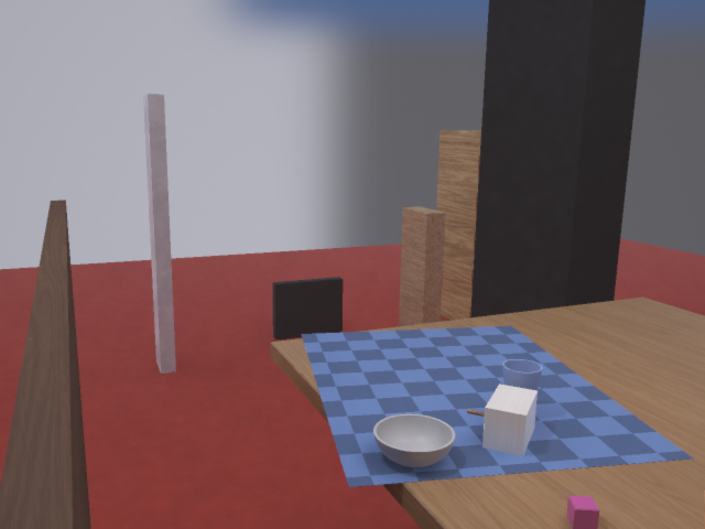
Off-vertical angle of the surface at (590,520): 0°
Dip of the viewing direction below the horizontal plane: 12°
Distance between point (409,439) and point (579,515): 20.9 cm
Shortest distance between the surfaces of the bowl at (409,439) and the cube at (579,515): 12.6 cm
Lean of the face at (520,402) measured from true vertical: 90°
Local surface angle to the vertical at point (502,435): 0°
